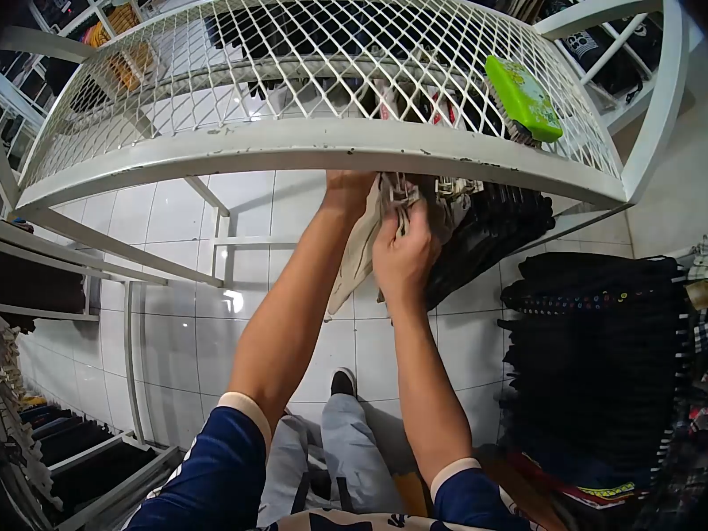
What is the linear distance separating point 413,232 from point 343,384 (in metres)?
1.05

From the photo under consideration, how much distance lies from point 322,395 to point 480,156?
116.8cm

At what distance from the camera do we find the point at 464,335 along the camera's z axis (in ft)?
4.12

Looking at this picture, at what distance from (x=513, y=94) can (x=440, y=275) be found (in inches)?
14.16

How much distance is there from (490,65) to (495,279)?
4.297 ft

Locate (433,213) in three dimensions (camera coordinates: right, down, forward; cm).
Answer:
(12.7, -8.2, 41.9)

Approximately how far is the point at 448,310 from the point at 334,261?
3.585 ft

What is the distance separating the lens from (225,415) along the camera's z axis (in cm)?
21.9

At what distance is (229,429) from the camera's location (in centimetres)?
20.6

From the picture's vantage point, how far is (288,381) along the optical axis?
287 millimetres

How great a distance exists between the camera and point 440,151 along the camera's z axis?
0.643ft

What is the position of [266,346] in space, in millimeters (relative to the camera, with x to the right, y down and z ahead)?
(-93, 86, 270)

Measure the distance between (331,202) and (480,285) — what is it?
1.22 metres

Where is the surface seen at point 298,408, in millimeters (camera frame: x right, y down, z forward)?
(-281, 722, 1221)

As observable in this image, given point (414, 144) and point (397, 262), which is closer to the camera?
point (414, 144)

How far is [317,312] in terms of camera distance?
1.003ft

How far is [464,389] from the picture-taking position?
1259 mm

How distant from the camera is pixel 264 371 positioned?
0.27 meters

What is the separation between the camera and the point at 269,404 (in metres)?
0.26
